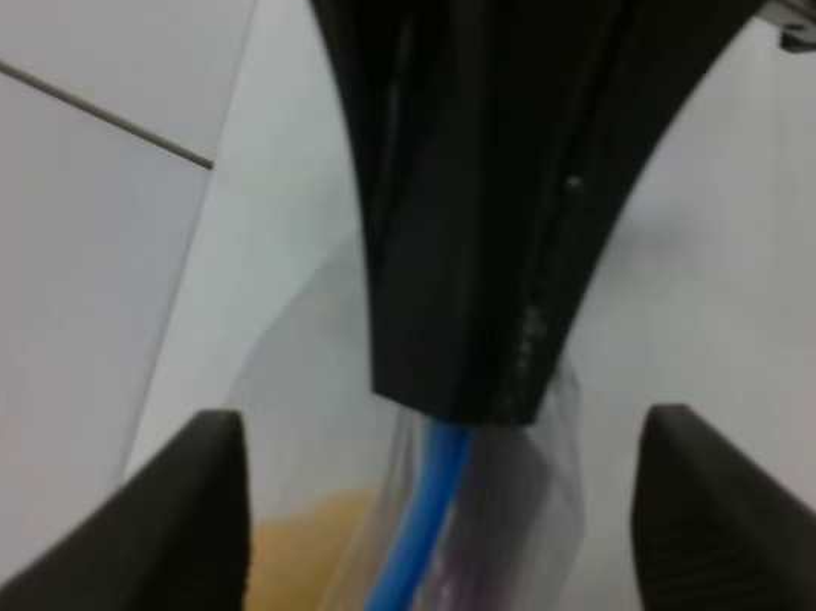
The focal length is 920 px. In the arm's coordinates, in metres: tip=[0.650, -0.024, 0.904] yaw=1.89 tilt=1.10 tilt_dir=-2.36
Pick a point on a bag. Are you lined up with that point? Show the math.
Bag: pixel (329, 489)
Where the gripper would land if lowered vertically: right of the picture
Gap right in the picture ≈ -0.202 m
Gap up in the picture ≈ 0.069 m
Picture right, in the arm's axes = (cos(yaw), sin(yaw)) = (cos(1.89), sin(1.89)) = (-0.314, 0.949)
Picture up, in the arm's axes = (-sin(yaw), cos(yaw)) = (-0.949, -0.314)
Move = gap right × picture right + gap up × picture up = -0.202 × (-0.314, 0.949) + 0.069 × (-0.949, -0.314) = (-0.002, -0.213) m
Goal = tip + move = (0.650, -0.024) + (-0.002, -0.213) = (0.648, -0.237) m
Distance to move = √((-0.002)² + (-0.213)²) = 0.213 m
Lined up (within 0.02 m)? 0.213 ≥ 0.02, so no
